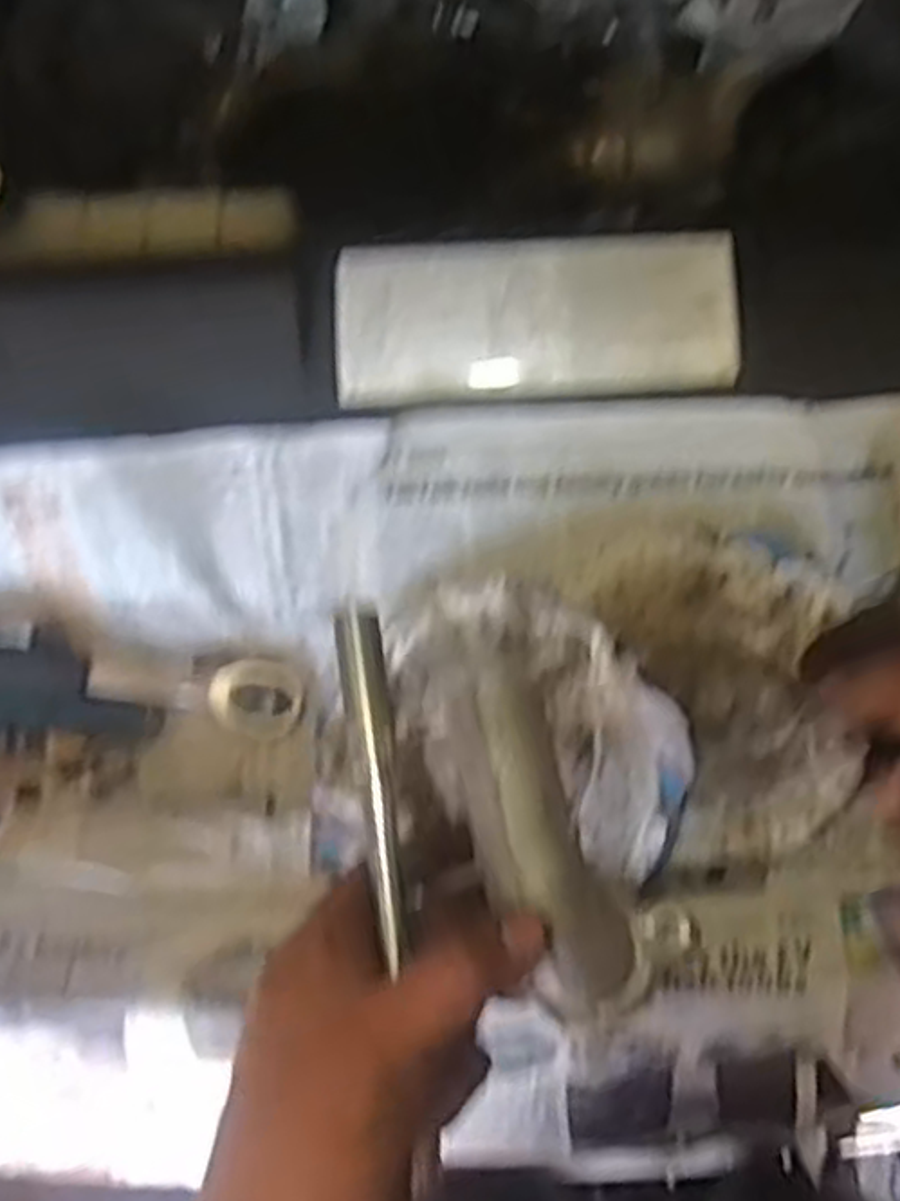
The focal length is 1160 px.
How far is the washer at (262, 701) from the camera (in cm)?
63.0
